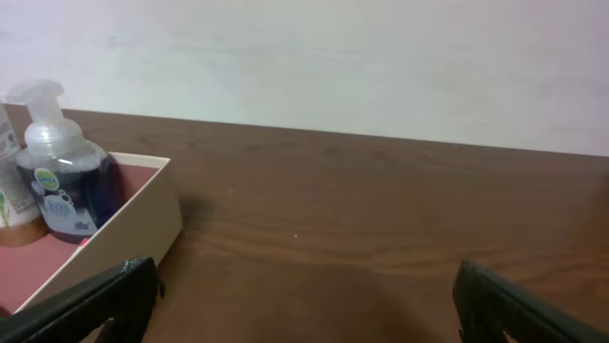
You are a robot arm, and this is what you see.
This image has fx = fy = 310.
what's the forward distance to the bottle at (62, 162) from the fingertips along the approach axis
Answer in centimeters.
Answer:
Roughly 17.5cm ahead of the tips.
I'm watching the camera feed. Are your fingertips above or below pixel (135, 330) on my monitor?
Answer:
In the picture, the fingertips are above pixel (135, 330).
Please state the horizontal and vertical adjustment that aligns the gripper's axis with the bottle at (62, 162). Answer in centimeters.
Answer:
Go 21.2cm to the left and 3.5cm down.
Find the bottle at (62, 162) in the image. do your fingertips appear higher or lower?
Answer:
The fingertips are lower in the image.
